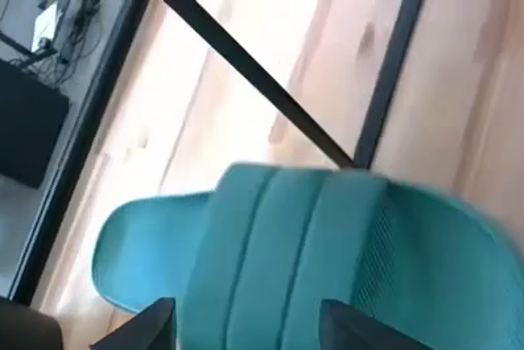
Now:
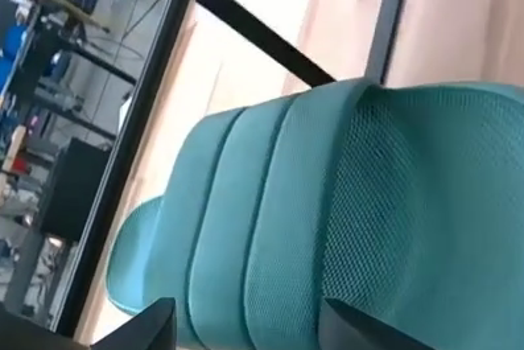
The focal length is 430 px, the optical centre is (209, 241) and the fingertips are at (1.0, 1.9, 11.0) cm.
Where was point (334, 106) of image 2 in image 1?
[366, 202]
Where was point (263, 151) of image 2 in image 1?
[300, 221]
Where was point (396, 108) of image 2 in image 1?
[398, 199]
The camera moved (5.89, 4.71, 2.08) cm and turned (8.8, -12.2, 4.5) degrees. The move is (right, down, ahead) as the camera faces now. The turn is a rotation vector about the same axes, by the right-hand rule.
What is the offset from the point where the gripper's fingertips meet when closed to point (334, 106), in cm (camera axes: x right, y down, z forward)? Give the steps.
Same point in image 1: (366, 202)
Lens distortion: small
Corrected for the turn = (366, 202) rotated by (-8.8, 12.2, -4.5) degrees = (478, 250)
Disparity in x = 478 - 334 = 144 px
Pixels from centre = 478 - 209 = 269 px
Depth = (focal length · move right - pixels from centre · move ahead) / disparity = (430 · 5.89 - 269 · 2.08) / 144 = (2532.7 - 559.52) / 144 = 1973.18 / 144 = 13.7 cm
Right of the camera = (x - centre x) · depth / focal length = (334 - 209) · 13.7 / 430 = 4.0 cm
Down from the camera = (y - centre y) · depth / focal length = (106 - 241) · 13.7 / 430 = -4.3 cm
From the fingertips = (right, down, depth) - fingertips = (4.0, -4.3, 13.7) - (1.0, 1.9, 11.0) = (3.0, -6.2, 2.7) cm
Between the fingers? no
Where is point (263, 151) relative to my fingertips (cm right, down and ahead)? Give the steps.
Same point in image 1: (300, 221)
Lens distortion: small
Corrected for the turn = (300, 221) rotated by (-8.8, 12.2, -4.5) degrees = (403, 277)
Disparity in x = 403 - 263 = 140 px
Pixels from centre = 403 - 209 = 194 px
Depth = (focal length · move right - pixels from centre · move ahead) / disparity = (430 · 5.89 - 194 · 2.08) / 140 = (2532.7 - 403.52) / 140 = 2129.18 / 140 = 15.2 cm
Right of the camera = (x - centre x) · depth / focal length = (263 - 209) · 15.2 / 430 = 1.9 cm
Down from the camera = (y - centre y) · depth / focal length = (151 - 241) · 15.2 / 430 = -3.2 cm
From the fingertips = (right, down, depth) - fingertips = (1.9, -3.2, 15.2) - (1.0, 1.9, 11.0) = (0.9, -5.1, 4.2) cm
Between the fingers? no
